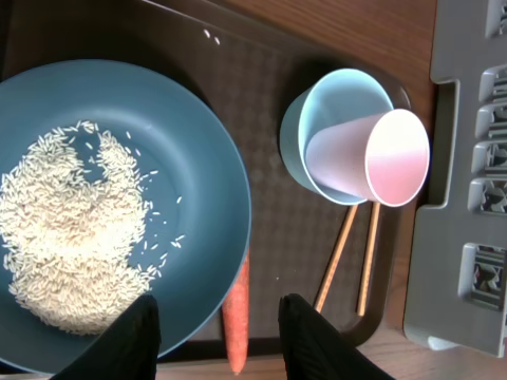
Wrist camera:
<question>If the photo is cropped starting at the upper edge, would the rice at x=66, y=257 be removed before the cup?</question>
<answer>no</answer>
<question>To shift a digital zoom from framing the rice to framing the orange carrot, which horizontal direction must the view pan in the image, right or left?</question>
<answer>right</answer>
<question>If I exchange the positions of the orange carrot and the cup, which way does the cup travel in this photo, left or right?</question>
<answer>left</answer>
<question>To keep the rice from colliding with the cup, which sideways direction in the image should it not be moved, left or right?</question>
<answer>right</answer>
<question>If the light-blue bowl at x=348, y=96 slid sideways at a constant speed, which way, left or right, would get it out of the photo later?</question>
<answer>left</answer>
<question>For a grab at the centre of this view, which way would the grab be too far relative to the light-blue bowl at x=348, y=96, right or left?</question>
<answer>left</answer>
